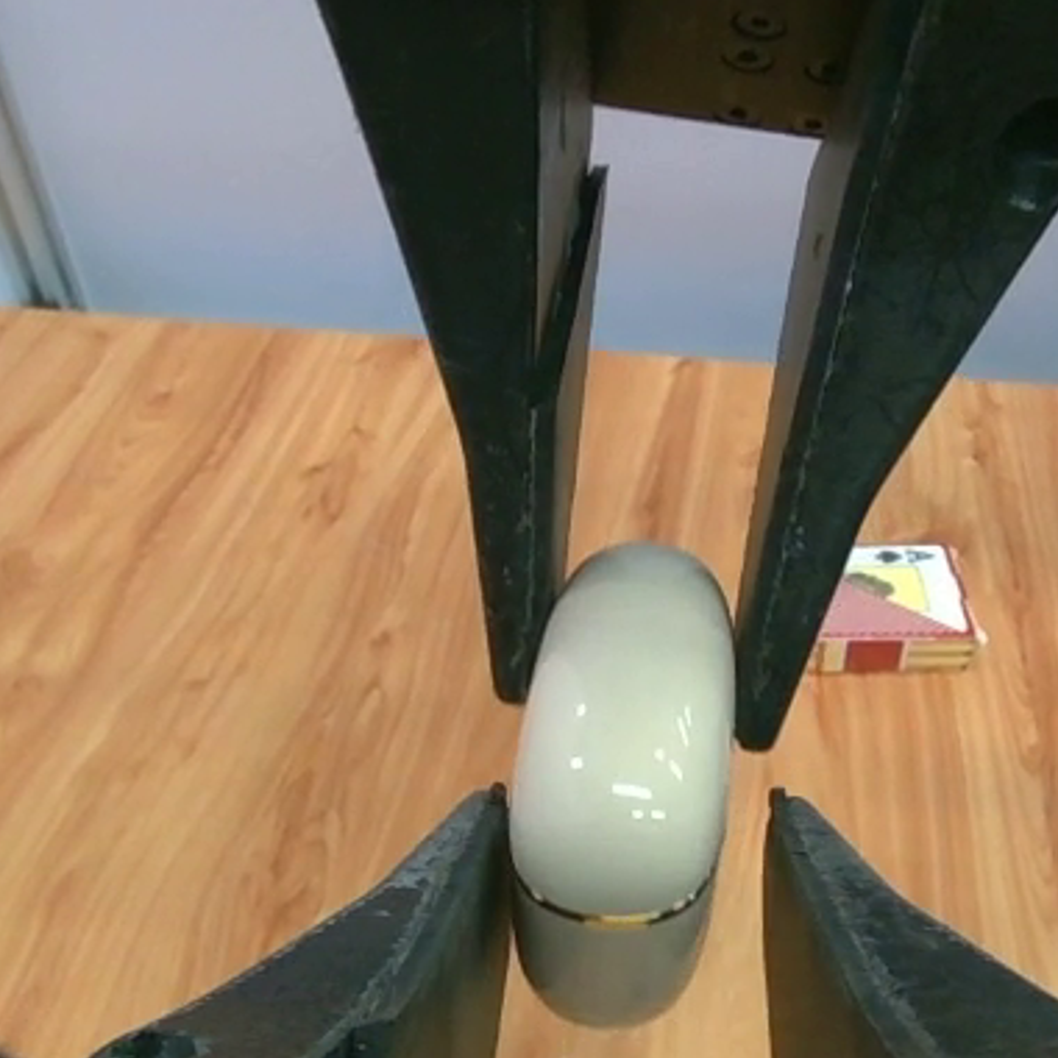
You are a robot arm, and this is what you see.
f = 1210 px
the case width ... 22 mm.
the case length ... 55 mm.
